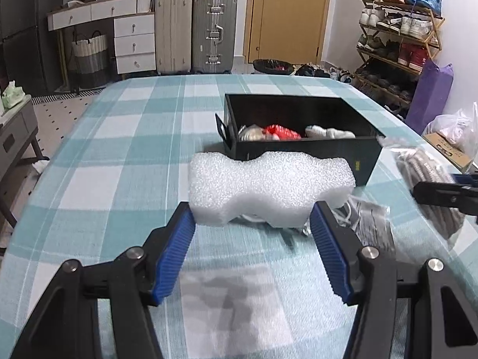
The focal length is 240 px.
<question>If the photo were rotated 180 degrees, would the white foam block @ (x=271, y=187) be to the right or left of the small packet @ (x=371, y=220)?</question>
<answer>Right.</answer>
<question>Wedging a spacer between the white foam block @ (x=271, y=187) and the small packet @ (x=371, y=220), should it be placed just right or left of the white foam block @ (x=271, y=187) in the image?</question>
<answer>Right.</answer>
<question>In a depth image where larger numbers mean farther from the camera, which would have the larger value, the small packet @ (x=371, y=220) or the white foam block @ (x=271, y=187)?</question>
<answer>The small packet.</answer>
<question>Would rotating the camera to the left push the shoe rack @ (x=398, y=30) further from the centre of view?</question>
<answer>Yes.</answer>
